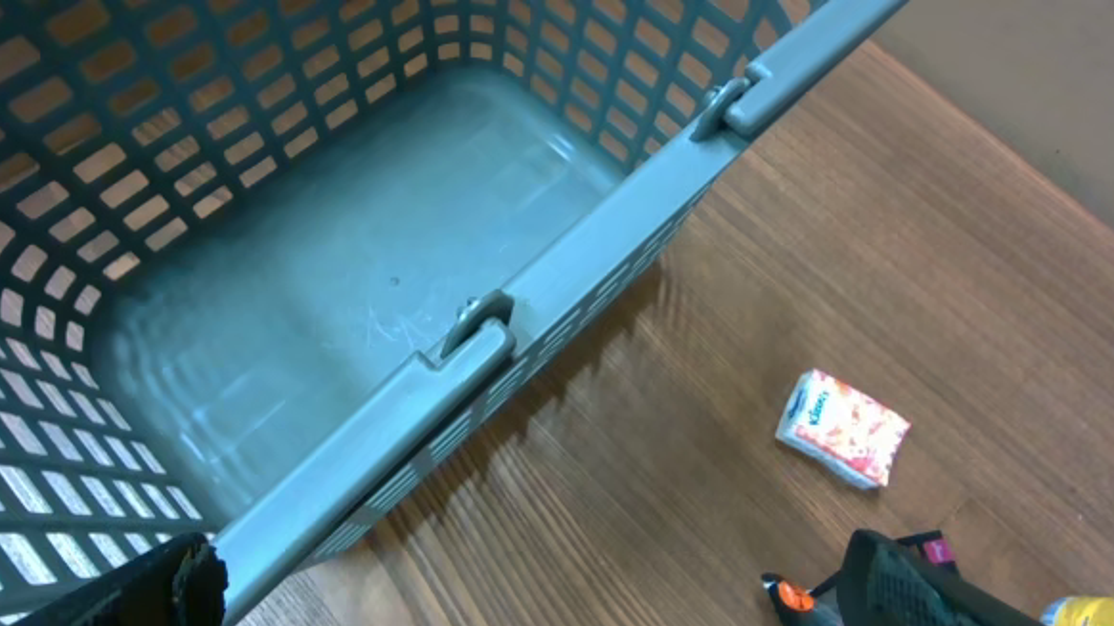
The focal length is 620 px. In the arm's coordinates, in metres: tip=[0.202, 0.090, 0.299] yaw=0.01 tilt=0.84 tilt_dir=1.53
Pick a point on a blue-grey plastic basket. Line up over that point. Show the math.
Blue-grey plastic basket: at (293, 209)
Going straight down, the gripper lands at: (496, 588)
Offset right in the picture ~ -0.152 m
Offset up in the picture ~ 0.246 m
Picture right, in the arm's axes = (cos(yaw), sin(yaw)) = (cos(0.01), sin(0.01)) = (1.000, 0.010)
Picture up, in the arm's axes = (-sin(yaw), cos(yaw)) = (-0.010, 1.000)
Move = offset right * picture right + offset up * picture up = -0.152 * (1.000, 0.010) + 0.246 * (-0.010, 1.000) = (-0.154, 0.244) m
Target = tip + move = (0.202, 0.090) + (-0.154, 0.244) = (0.048, 0.334) m
Distance to move = sqrt((-0.154)**2 + 0.244**2) = 0.289 m
Lined up before moving (within 0.02 m)? 0.289 >= 0.02, so no
